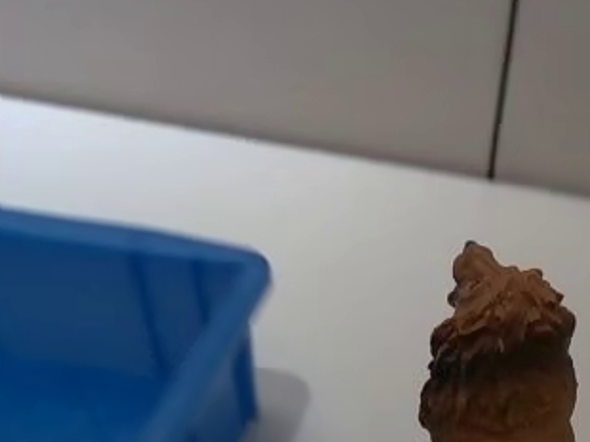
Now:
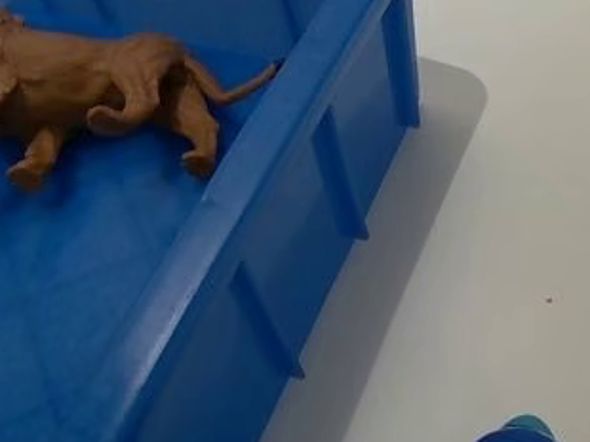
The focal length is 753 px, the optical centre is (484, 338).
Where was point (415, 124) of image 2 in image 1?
[254, 419]
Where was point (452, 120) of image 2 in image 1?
[282, 412]
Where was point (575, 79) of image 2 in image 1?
[376, 378]
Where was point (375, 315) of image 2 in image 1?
out of view
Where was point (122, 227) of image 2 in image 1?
out of view
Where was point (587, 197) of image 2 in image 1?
out of view
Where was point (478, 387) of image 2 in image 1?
out of view
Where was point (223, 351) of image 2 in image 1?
out of view
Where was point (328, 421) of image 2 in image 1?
out of view
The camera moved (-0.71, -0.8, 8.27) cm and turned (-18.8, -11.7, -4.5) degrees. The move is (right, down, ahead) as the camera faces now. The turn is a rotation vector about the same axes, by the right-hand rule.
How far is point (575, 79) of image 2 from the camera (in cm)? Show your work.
Same point in image 1: (376, 378)
Lens distortion: small
With the camera's turn undone = (376, 378) rotated by (18.8, 11.7, 4.5) degrees = (538, 123)
Parallax in y = 123 − 79 = 44 px
Pixels from centre = 123 − 338 = -215 px
Depth = (focal length × move down − pixels from centre × move ahead) ÷ parallax = (753 × (-0.8) − (-215) × 8.27) ÷ 44 = (-602.4 − (-1778.05)) ÷ 44 = 1175.65 ÷ 44 = 26.7 cm
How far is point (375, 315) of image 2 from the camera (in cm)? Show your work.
Same point in image 1: out of view, so can't triangulate
Estimated depth ≈ 21.2 cm
